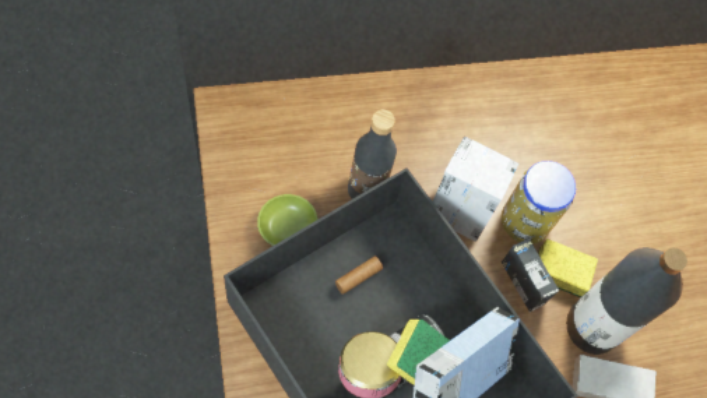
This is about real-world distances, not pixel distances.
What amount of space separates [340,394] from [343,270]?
18.3 centimetres

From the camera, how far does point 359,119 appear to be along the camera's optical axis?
1432 mm

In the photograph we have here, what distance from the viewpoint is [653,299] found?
1080 millimetres

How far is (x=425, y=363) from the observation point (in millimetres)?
1063

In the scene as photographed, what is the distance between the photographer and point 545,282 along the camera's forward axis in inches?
49.80

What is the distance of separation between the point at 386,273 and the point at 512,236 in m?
0.209

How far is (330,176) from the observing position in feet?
4.549

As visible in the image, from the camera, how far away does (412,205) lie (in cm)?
131.9

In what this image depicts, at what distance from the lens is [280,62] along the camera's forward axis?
1.396 m

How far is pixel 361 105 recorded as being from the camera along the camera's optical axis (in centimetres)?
144.2

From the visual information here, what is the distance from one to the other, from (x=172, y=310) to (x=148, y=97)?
0.533 metres

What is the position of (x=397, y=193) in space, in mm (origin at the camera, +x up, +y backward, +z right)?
(8, -1340, 68)

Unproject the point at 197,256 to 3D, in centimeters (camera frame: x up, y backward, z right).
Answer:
(-12.5, -199.9, -34.2)

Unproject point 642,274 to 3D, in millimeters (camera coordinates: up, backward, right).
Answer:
(-97, -1077, 366)

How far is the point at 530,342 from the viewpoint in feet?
3.923
